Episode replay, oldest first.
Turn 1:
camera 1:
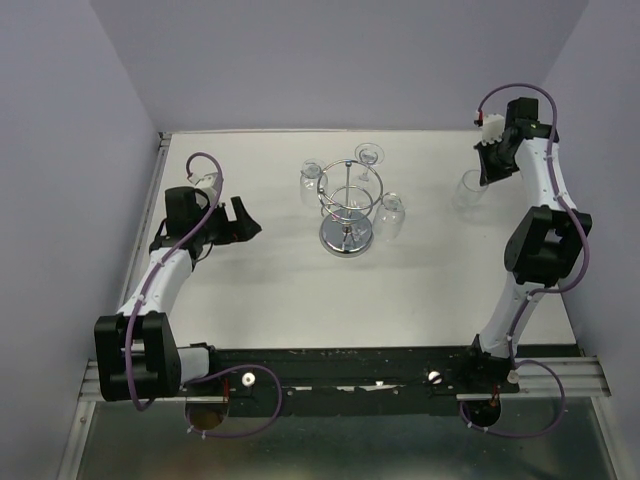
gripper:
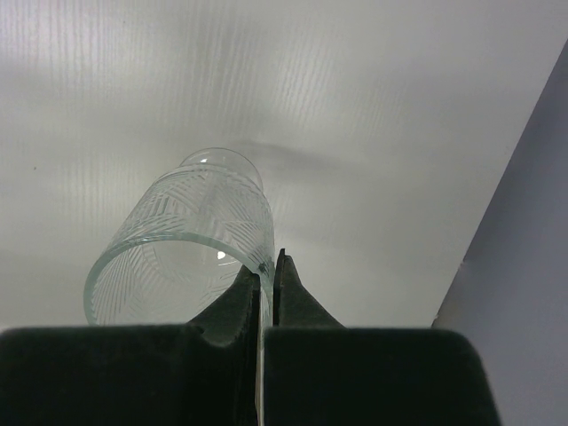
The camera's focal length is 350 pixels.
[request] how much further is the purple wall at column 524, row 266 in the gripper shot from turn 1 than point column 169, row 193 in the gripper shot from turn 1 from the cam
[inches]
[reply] roughly 5.6 inches
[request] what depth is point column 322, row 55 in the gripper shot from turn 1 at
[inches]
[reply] roughly 9.5 inches
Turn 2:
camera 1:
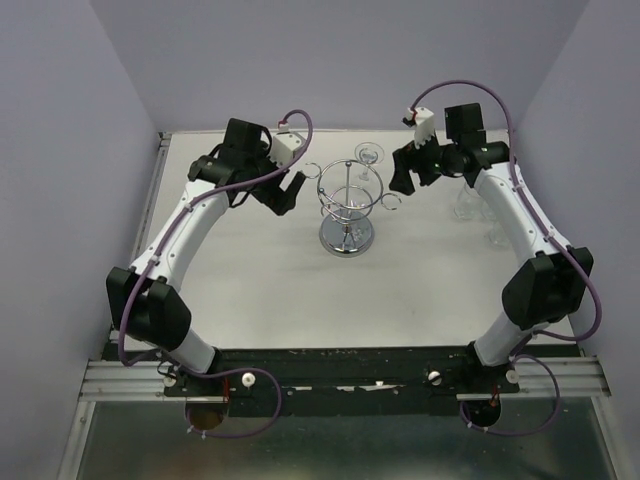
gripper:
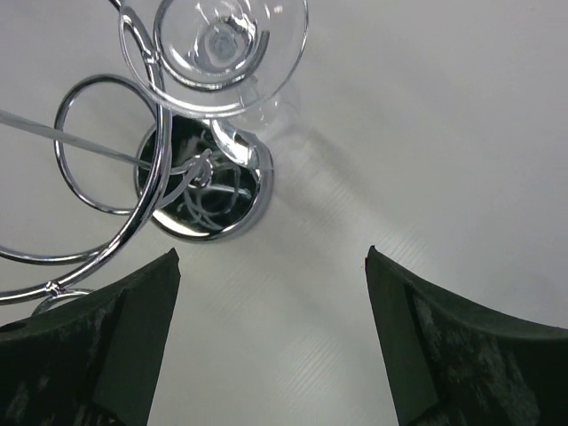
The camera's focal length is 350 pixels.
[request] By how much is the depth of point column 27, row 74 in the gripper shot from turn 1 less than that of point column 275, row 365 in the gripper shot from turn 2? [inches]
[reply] 5.2 inches
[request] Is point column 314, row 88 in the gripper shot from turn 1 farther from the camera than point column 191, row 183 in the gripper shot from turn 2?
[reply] no
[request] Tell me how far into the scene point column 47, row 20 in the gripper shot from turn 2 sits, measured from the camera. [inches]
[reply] roughly 15.3 inches
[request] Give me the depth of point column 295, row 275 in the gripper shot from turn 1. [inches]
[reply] roughly 4.5 inches
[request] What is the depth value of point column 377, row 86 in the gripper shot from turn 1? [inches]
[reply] roughly 10.0 inches
